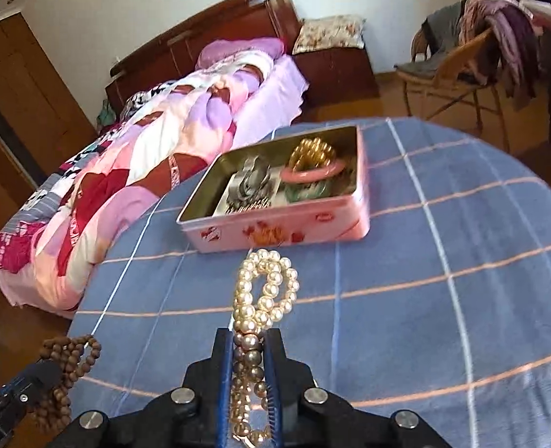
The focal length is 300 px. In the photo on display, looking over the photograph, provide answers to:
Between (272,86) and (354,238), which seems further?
(272,86)

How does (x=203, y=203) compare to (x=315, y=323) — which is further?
(x=203, y=203)

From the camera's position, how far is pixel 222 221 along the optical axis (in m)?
0.293

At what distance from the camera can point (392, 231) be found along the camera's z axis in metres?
0.258

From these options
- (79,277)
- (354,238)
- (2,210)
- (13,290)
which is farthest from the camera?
(2,210)

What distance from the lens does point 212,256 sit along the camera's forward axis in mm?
323

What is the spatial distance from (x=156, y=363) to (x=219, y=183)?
24.9 cm

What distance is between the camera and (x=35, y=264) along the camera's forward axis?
836mm

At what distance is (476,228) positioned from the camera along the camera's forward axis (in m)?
0.218

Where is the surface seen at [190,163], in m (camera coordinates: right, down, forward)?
(-0.230, -0.168, 0.788)

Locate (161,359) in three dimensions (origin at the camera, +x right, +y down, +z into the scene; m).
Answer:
(-0.102, 0.121, 0.237)

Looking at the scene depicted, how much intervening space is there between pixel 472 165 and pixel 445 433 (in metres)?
0.260

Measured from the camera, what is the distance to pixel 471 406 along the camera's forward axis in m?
0.123

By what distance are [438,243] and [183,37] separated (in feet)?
8.614

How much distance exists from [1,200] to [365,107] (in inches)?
128.37

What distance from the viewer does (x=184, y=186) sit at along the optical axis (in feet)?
1.516

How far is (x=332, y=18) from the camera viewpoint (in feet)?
5.810

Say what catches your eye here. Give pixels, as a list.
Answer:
- pearl necklace (264, 285)
